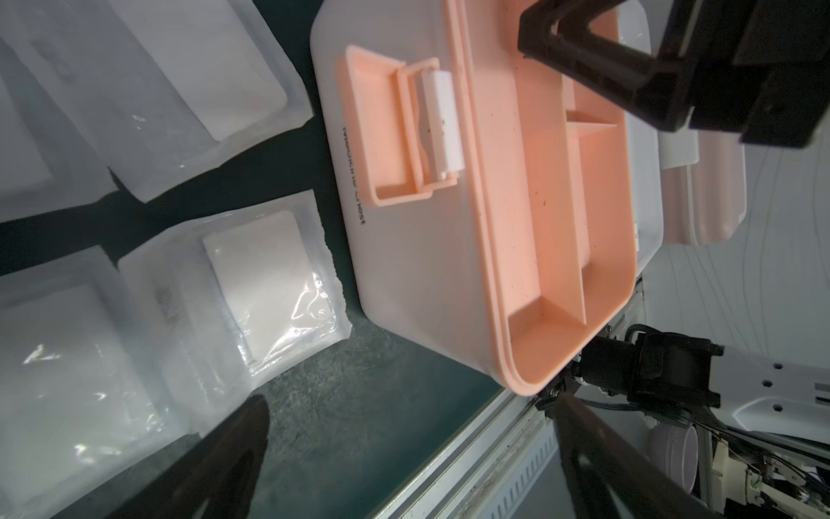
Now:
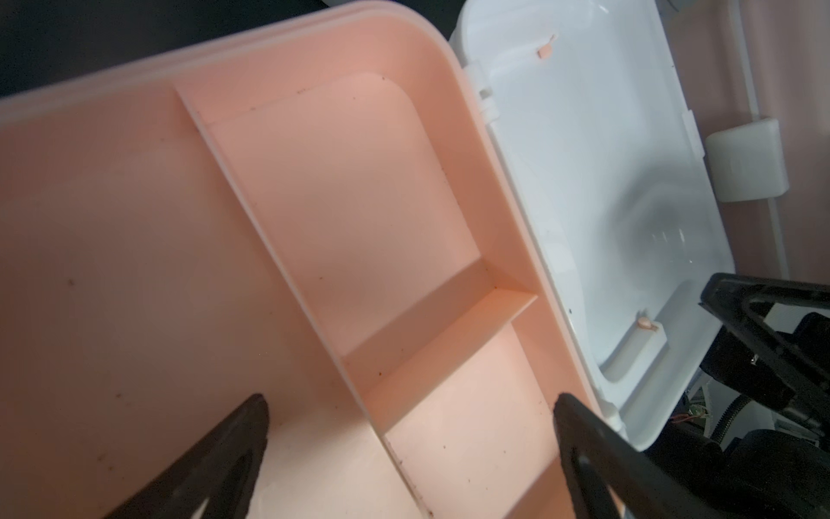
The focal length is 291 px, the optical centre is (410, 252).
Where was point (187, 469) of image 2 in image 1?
on the gripper
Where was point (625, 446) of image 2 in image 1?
on the gripper
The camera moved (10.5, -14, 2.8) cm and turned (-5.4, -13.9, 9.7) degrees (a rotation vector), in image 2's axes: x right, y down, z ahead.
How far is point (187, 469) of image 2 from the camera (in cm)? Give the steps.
In image 1: it moves with the camera, so can't triangulate
Depth ≈ 6.6 cm
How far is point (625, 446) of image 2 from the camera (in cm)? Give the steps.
In image 1: it moves with the camera, so can't triangulate
Depth ≈ 7.1 cm
